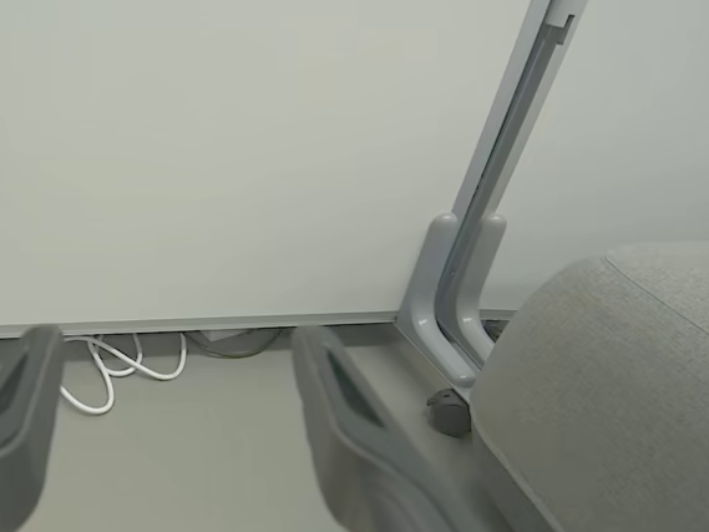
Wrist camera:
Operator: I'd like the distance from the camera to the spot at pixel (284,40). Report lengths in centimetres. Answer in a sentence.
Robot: The distance between the camera and the spot at pixel (284,40) comes out to 66.1 cm.
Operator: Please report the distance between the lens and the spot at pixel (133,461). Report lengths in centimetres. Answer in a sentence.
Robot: The scene depth at the spot at pixel (133,461) is 65.6 cm.
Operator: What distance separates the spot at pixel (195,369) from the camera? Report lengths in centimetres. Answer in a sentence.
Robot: The spot at pixel (195,369) lies at roughly 82.7 cm from the camera.
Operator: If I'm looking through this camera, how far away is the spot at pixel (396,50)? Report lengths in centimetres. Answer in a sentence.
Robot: The depth of the spot at pixel (396,50) is 72.4 cm.
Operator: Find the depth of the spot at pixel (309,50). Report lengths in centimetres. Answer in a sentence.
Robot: Looking through the camera, the spot at pixel (309,50) is about 67.9 cm away.
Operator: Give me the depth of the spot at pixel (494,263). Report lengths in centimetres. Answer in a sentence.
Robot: The spot at pixel (494,263) has a depth from the camera of 98.0 cm.
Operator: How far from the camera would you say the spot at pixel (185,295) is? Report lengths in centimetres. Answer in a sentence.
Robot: The spot at pixel (185,295) has a depth from the camera of 77.4 cm.
